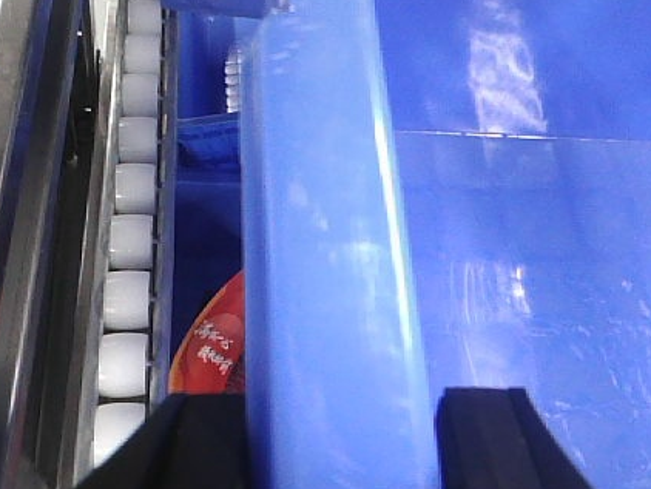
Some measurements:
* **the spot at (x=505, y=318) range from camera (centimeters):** 30
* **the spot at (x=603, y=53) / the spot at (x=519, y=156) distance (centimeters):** 6
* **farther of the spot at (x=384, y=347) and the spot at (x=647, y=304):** spot at (x=647, y=304)
